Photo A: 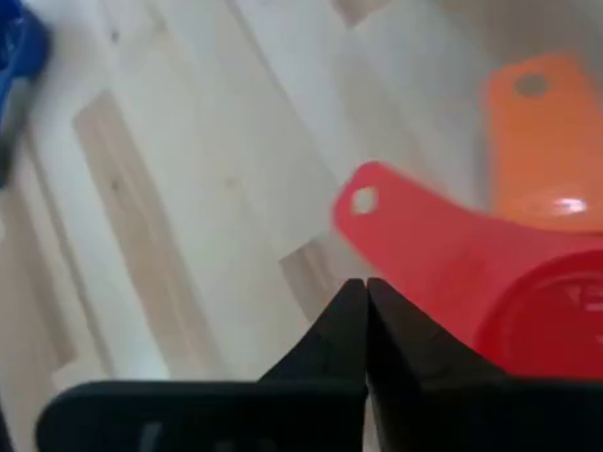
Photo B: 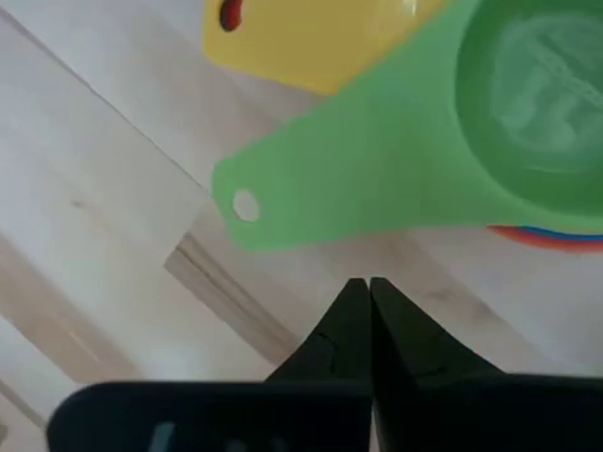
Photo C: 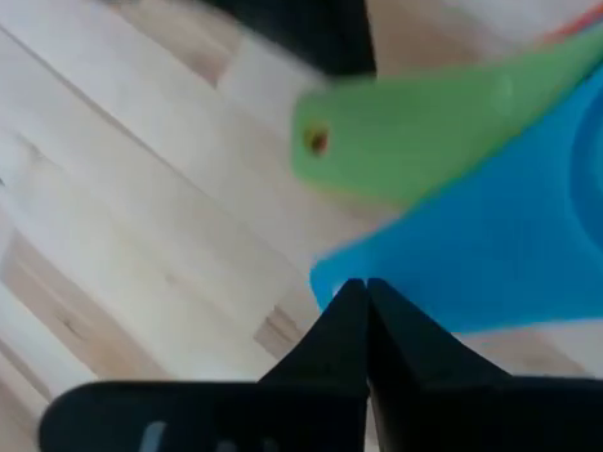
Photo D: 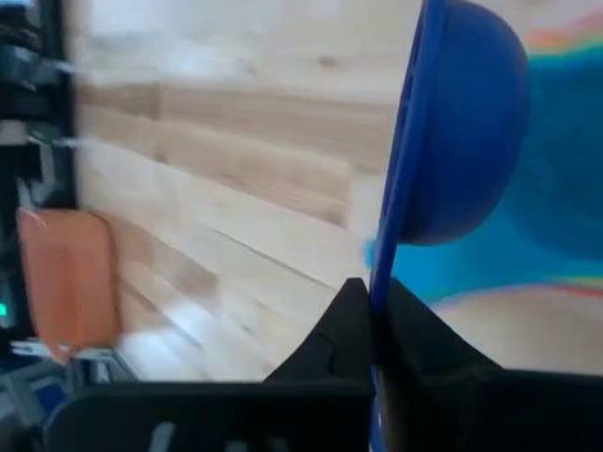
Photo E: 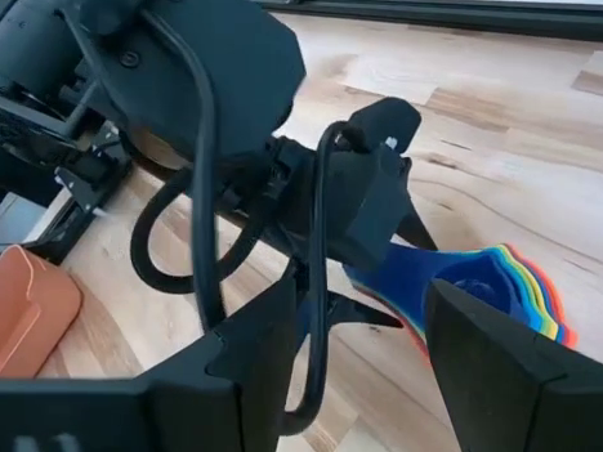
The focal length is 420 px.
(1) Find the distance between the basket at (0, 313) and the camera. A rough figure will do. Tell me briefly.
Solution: Estimated at 63 cm.
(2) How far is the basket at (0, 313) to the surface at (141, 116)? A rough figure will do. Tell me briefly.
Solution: About 64 cm.
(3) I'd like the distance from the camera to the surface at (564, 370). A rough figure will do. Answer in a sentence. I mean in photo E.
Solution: I'd say 6 cm.
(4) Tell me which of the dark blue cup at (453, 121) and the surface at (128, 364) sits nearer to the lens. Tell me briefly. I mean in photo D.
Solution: Looks like the dark blue cup at (453, 121).
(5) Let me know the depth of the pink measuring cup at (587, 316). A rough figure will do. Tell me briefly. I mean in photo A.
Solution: Somewhere near 11 cm.
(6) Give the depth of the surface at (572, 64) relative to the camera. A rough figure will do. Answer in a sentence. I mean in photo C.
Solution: That's 9 cm.
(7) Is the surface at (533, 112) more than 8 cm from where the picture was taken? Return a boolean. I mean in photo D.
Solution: true
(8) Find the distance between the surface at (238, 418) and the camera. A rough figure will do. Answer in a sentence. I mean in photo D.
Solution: The camera is 3 cm from the surface at (238, 418).
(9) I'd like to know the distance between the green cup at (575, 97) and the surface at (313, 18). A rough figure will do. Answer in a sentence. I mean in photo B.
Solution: I get 9 cm.
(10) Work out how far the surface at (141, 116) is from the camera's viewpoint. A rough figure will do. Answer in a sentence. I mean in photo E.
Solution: It's roughly 15 cm from the lens.
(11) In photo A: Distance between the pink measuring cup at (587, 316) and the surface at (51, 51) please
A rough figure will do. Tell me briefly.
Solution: 34 cm
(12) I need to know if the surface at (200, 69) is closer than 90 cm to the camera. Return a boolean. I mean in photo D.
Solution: true
